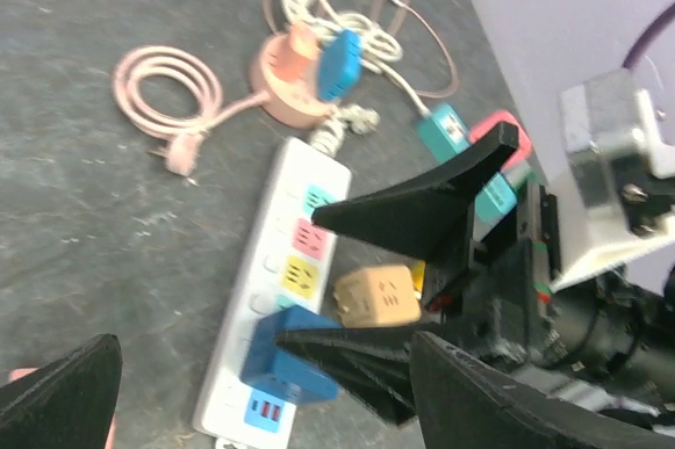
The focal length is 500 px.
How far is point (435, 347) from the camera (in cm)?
12.7
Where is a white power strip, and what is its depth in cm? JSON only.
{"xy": [242, 414], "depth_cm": 40.7}
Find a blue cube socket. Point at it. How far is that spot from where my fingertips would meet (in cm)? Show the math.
Where the fingertips would meet: at (262, 343), depth ~ 14.9 cm
Blue cube socket: at (338, 72), depth ~ 51.0 cm
Ahead = object depth - fingertip depth = 51.0 - 14.9 = 36.1 cm
Right of the fingertips ~ 7.2 cm
Down from the fingertips ~ -23.0 cm
Total distance = sqrt(ahead**2 + right**2 + down**2) = sqrt(36.1**2 + 7.2**2 + (-23.0)**2) = 43.4 cm
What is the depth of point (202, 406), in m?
0.40
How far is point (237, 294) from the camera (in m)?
0.44
